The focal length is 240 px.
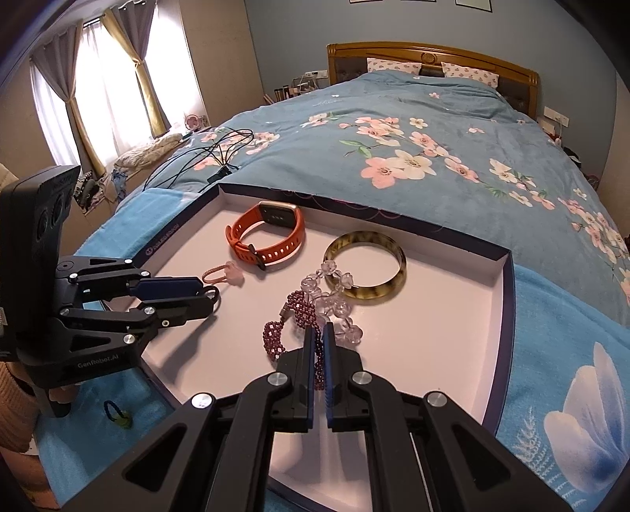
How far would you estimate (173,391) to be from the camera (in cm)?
13.1

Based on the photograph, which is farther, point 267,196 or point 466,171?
point 466,171

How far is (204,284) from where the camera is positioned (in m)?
0.191

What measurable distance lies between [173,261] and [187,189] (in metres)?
0.454

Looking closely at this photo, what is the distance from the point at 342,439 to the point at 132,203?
50.5 cm

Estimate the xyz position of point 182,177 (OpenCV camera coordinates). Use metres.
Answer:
(-0.416, -0.299, 0.629)

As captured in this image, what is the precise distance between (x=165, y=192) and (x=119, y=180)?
5.885 ft

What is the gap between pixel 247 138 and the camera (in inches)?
31.13

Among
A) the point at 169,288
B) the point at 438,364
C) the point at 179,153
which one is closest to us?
the point at 438,364

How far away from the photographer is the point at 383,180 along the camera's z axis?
0.363 meters

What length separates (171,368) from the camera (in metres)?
0.143

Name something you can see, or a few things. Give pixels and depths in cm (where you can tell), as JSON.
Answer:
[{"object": "floral duvet", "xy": [394, 150], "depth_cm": 41.5}, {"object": "pink cord charm", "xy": [225, 274]}, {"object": "small black ring", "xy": [217, 295]}, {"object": "purple beaded bracelet", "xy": [276, 339]}, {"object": "clear crystal bead bracelet", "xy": [335, 292]}, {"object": "orange watch", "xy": [272, 240]}]

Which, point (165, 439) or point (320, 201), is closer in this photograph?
point (165, 439)

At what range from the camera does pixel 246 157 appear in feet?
2.131

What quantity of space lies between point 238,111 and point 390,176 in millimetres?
2496

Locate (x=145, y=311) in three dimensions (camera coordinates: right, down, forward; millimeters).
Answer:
(-104, 24, 119)

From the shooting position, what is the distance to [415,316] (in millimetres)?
147

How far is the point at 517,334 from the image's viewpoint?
0.392ft
